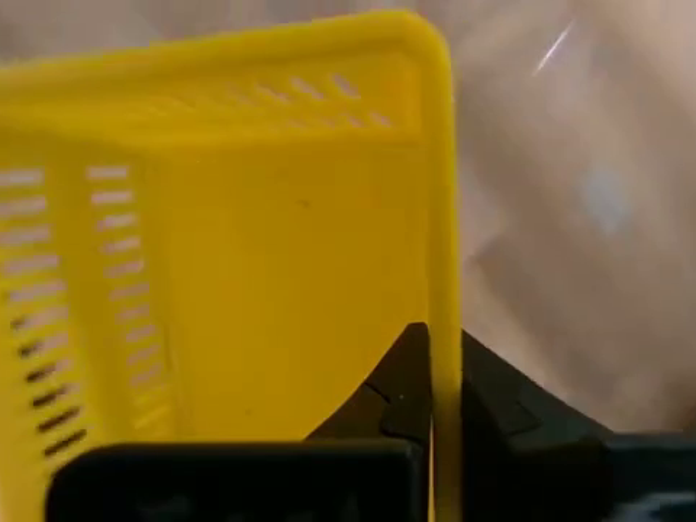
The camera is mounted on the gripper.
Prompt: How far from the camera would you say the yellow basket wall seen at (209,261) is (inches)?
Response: About 7.3in.

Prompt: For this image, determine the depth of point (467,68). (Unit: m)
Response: About 0.320m.

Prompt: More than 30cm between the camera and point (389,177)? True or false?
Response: False.

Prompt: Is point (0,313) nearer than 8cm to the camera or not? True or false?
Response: False.

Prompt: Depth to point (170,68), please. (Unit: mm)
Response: About 98mm.

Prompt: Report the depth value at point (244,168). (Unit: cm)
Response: About 17.8cm.

